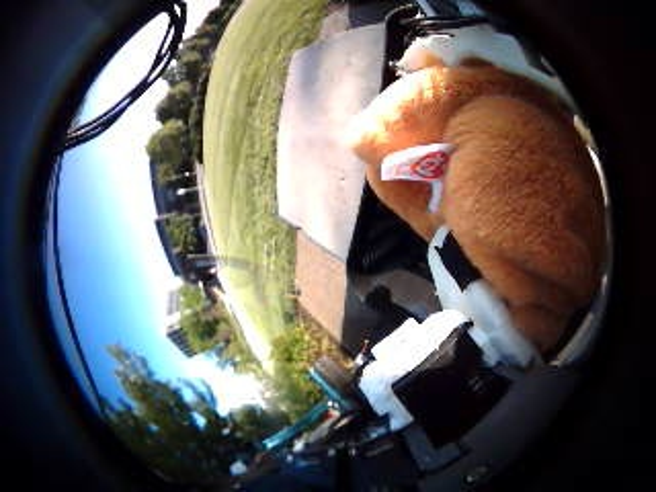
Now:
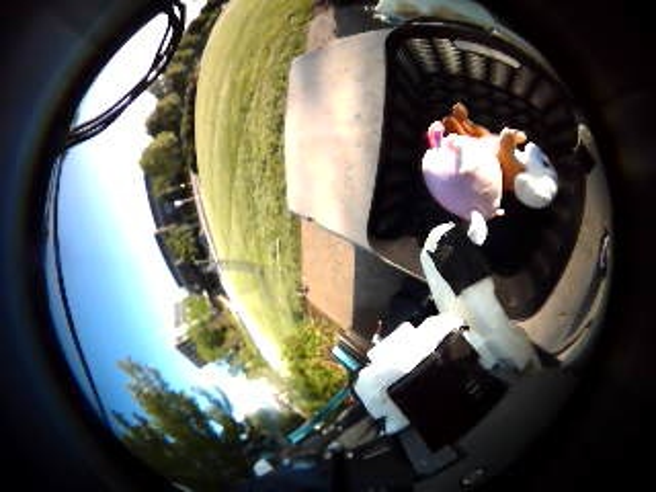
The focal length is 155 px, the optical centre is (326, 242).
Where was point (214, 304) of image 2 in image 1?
[208, 295]
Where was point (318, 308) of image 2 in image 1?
[309, 312]
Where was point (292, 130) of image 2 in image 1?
[285, 128]
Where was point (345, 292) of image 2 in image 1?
[337, 299]
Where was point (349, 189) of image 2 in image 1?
[340, 200]
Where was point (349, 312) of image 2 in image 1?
[338, 320]
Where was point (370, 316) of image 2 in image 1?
[360, 327]
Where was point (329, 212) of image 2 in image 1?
[318, 222]
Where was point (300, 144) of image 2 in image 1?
[293, 145]
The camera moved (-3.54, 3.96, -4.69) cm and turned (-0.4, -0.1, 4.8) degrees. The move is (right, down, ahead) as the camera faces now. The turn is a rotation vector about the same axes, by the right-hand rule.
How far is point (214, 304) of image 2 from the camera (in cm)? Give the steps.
In image 1: (208, 295)
Lens distortion: too large to triangulate
Estimated depth ≈ 425.1 cm
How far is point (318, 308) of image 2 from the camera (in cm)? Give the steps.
In image 1: (309, 312)
Lens distortion: small
With the camera's turn undone = (309, 312) rotated by (0.4, 0.1, -4.8) degrees = (315, 312)
Parallax in y = 312 - 308 = 4 px, too small to triangulate
Estimated depth ≈ 198.1 cm
